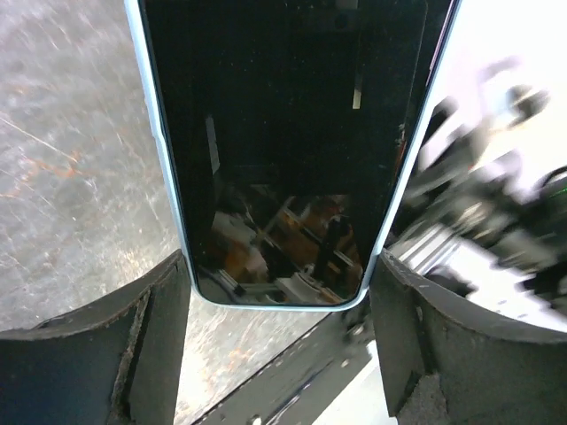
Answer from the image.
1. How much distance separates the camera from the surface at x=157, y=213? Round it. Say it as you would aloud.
thirty-eight centimetres
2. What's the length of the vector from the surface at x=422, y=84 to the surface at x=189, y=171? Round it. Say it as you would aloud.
seven centimetres
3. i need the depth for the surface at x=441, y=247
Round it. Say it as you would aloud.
seventy-two centimetres
